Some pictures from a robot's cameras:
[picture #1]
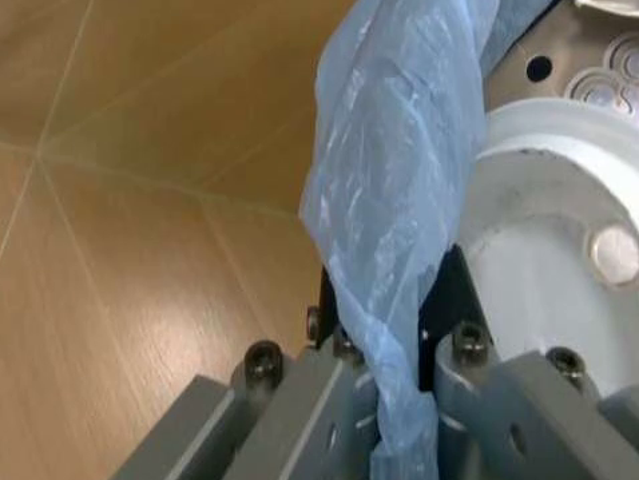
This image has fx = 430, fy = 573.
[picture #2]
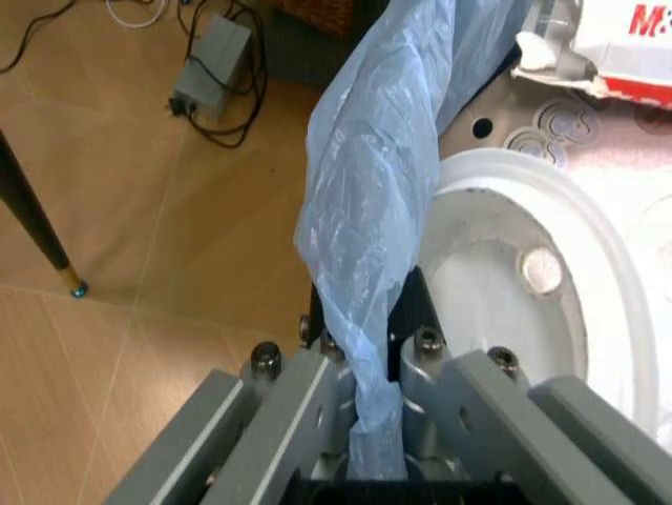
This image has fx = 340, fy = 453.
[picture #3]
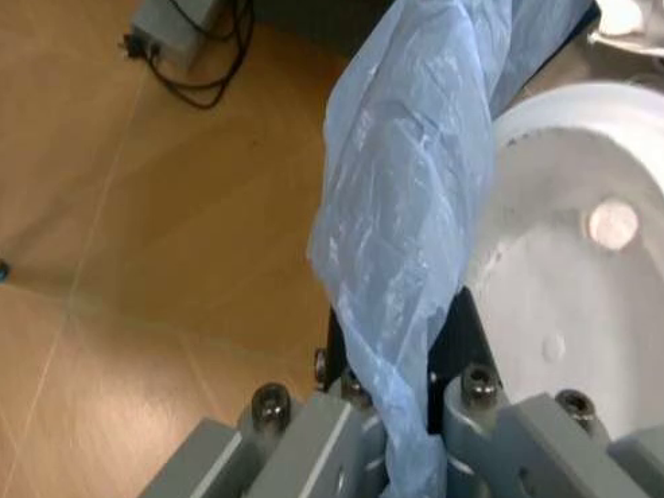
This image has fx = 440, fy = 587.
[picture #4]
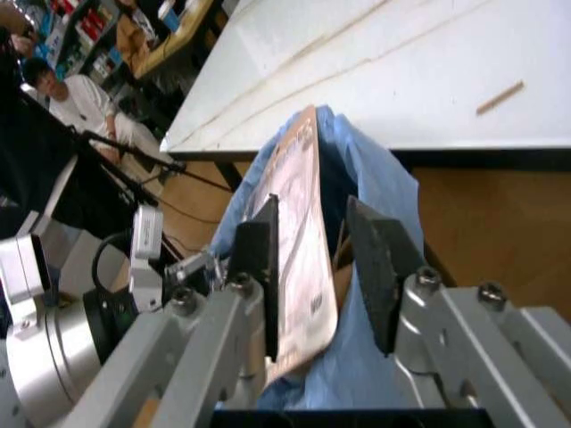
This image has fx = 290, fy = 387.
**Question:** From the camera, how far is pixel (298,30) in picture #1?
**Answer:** 621 mm

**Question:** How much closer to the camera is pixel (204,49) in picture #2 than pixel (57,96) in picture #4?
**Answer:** 1159 mm

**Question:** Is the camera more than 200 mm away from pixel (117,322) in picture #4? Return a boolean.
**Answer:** true

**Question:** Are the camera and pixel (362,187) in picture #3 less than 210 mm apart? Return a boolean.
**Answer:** true

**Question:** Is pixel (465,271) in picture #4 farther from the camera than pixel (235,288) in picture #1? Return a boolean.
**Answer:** true

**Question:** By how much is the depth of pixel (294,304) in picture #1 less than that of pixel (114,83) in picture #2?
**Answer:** 443 mm

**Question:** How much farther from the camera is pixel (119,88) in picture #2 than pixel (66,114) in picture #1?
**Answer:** 395 mm

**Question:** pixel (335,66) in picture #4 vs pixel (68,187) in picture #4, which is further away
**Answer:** pixel (68,187) in picture #4

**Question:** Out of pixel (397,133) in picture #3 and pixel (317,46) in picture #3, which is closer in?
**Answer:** pixel (397,133) in picture #3

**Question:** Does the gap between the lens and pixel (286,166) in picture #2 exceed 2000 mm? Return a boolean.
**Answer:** false

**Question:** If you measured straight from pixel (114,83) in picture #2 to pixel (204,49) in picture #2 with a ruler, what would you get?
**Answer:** 268 mm

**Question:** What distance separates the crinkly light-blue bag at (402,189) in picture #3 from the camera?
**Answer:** 87 mm

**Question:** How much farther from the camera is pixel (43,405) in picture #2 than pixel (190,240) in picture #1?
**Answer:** 165 mm

